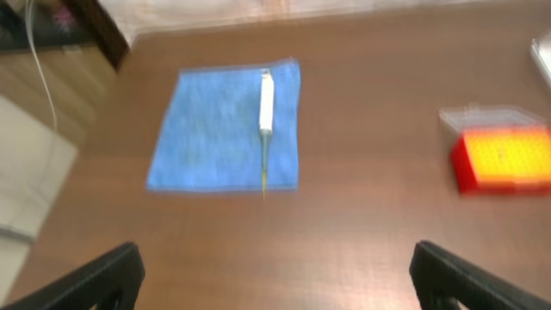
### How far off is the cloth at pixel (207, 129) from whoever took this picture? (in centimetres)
57.7

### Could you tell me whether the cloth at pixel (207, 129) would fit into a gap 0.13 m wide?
no

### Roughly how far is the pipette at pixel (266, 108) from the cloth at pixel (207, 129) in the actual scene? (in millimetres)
135

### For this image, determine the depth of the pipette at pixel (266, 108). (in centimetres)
53.4

